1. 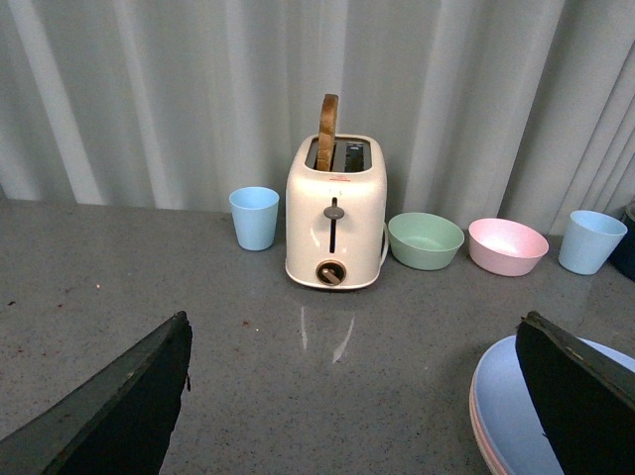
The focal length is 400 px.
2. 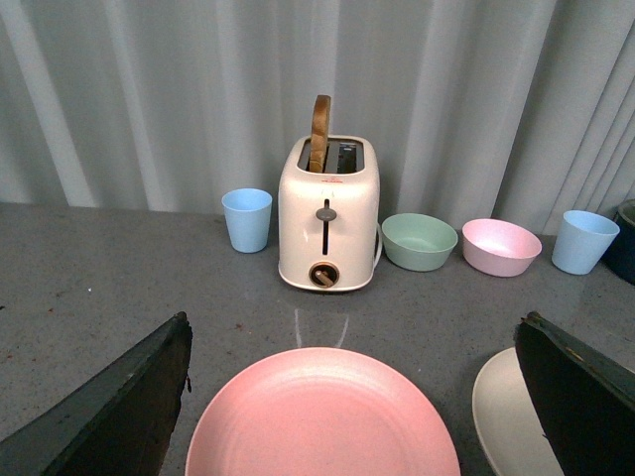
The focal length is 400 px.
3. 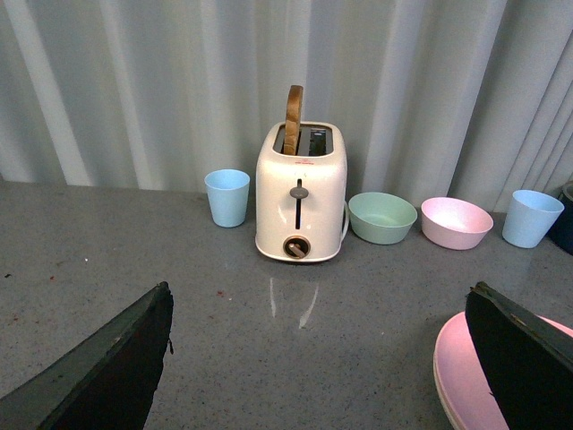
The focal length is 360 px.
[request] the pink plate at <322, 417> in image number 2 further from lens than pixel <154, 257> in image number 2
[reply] No.
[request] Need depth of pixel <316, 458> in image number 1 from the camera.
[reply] 14.1 inches.
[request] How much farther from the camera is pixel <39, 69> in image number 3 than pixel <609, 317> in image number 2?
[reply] 3.8 inches.
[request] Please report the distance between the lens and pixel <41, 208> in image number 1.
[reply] 30.5 inches.
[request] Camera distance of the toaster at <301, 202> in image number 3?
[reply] 19.2 inches.
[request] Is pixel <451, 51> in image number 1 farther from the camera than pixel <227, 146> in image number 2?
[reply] No.
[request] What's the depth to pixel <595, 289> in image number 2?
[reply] 23.5 inches.
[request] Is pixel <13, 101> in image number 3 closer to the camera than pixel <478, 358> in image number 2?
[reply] No.
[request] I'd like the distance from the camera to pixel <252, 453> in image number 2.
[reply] 14.4 inches.
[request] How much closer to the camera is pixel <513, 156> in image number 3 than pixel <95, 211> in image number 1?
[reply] 4.3 inches.
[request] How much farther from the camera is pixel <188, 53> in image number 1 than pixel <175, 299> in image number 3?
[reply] 5.4 inches.
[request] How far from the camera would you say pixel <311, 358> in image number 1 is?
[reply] 18.1 inches.
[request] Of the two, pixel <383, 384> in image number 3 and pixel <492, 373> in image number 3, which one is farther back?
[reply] Pixel <383, 384> in image number 3.
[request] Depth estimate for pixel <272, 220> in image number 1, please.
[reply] 24.9 inches.
